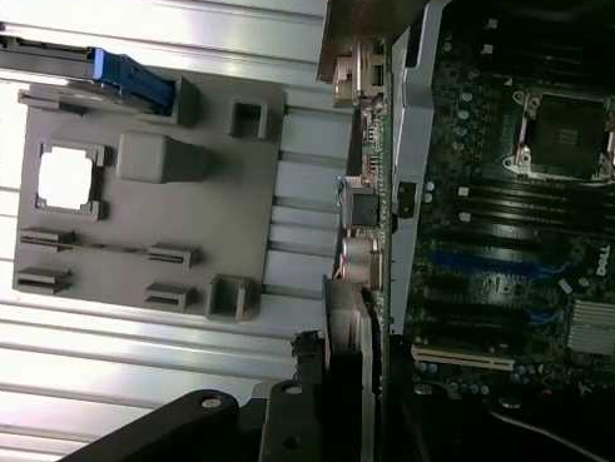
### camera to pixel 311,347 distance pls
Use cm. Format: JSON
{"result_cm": 13.8}

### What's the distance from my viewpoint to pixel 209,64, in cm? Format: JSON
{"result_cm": 42.2}

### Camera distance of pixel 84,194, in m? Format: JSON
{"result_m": 0.415}

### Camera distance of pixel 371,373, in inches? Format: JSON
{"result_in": 4.8}

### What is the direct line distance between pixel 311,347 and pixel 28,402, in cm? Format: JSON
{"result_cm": 43.2}

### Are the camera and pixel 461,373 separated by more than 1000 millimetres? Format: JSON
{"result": false}

